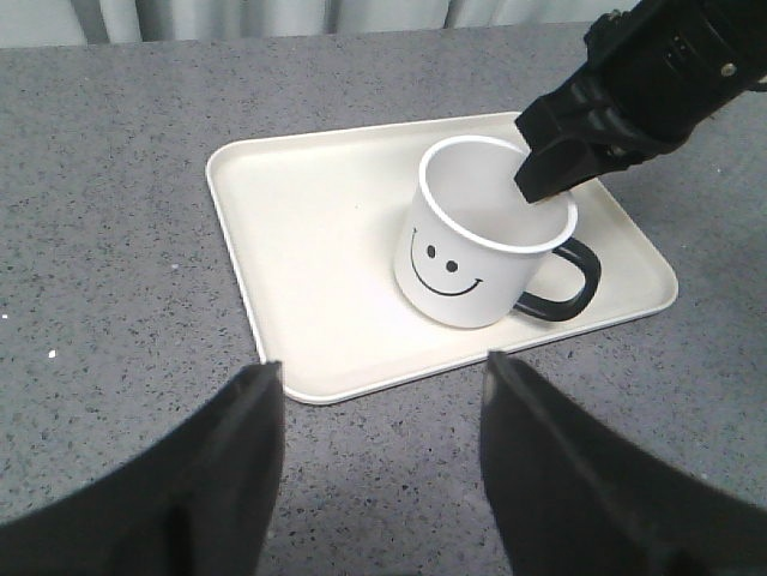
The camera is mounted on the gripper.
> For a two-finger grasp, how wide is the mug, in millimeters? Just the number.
98
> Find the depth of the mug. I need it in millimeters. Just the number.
312
